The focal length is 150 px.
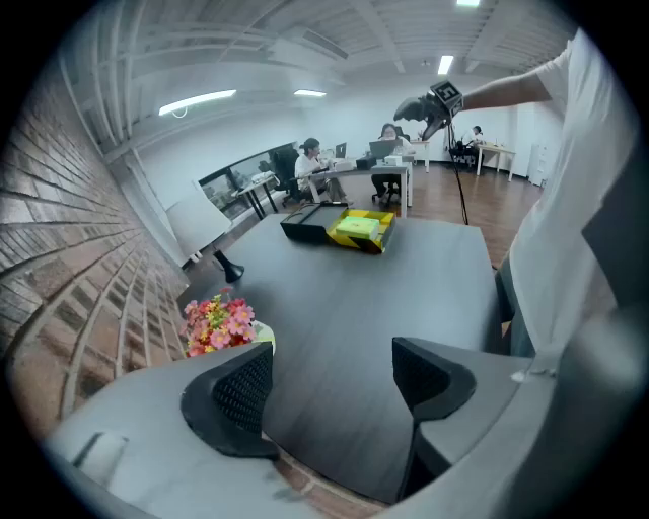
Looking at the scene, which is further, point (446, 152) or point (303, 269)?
point (446, 152)

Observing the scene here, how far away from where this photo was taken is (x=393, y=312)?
327 mm

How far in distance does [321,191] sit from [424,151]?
11.362 feet

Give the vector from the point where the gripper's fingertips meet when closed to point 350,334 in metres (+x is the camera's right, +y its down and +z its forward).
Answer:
(0.042, 0.110, 0.208)

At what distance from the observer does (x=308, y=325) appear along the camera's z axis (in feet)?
1.170

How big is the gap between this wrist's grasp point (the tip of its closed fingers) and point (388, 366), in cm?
23.1

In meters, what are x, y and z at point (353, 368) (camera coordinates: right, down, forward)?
(0.050, 0.213, 0.263)

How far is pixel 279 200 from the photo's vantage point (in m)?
3.830

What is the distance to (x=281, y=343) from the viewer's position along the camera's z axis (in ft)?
1.102

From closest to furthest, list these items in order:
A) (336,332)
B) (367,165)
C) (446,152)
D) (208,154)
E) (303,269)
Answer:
1. (336,332)
2. (303,269)
3. (367,165)
4. (208,154)
5. (446,152)

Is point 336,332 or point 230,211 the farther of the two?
point 230,211

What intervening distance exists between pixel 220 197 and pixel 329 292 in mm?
3926

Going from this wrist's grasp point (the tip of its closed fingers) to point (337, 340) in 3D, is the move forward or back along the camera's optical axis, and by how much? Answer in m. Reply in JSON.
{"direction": "forward", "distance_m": 0.204}

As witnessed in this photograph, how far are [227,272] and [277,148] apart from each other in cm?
476.7

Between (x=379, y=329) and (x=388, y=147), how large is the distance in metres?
1.829

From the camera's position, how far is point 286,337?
0.346 metres

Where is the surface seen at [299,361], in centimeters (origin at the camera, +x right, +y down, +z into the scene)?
(-6.2, 22.0, 29.5)

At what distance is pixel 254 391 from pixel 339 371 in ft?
0.857

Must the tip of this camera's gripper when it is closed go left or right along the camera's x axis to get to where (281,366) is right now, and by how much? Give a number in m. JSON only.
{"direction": "left", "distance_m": 0.112}

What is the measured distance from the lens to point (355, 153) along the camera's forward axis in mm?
4218

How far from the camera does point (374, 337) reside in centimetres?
29.9

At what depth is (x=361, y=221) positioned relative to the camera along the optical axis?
520mm

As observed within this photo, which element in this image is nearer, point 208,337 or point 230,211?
point 208,337

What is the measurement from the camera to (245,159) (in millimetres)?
3219

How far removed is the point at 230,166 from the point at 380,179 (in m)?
3.425

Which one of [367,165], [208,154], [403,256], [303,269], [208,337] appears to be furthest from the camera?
[208,154]

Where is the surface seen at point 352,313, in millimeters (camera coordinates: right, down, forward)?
(59, 128, 354)
